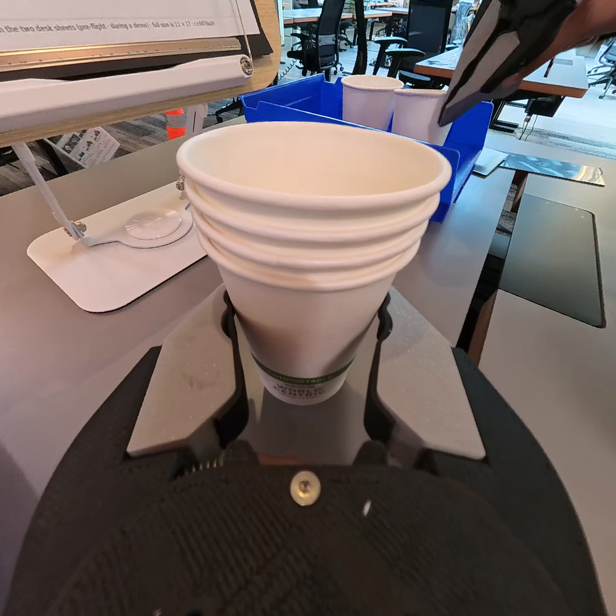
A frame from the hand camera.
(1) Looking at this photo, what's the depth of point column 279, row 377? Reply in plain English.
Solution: It's roughly 12.8 centimetres from the lens.
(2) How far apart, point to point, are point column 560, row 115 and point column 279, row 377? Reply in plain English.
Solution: Around 518.6 centimetres.
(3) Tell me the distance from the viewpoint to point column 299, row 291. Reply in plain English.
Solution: The depth is 7.6 centimetres.
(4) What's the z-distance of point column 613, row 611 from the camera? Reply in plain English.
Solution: It's about 13.1 centimetres away.
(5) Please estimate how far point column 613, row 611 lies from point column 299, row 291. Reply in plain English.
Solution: 23.0 centimetres or so.
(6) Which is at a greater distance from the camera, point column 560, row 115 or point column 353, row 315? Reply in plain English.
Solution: Point column 560, row 115, by depth.
